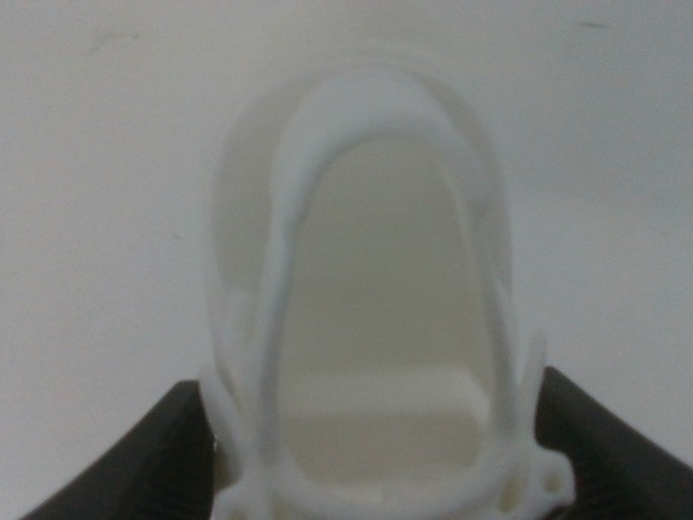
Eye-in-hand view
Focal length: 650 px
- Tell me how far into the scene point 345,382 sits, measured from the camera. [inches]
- The camera is 7.9 in from point 345,382.
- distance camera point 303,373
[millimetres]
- I'd estimate 202 mm.
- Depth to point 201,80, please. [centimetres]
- Its depth is about 21.9 cm.
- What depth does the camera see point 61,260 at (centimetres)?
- 21.6 cm.
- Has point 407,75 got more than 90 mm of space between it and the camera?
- Yep
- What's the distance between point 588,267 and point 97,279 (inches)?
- Close to 6.7 in.
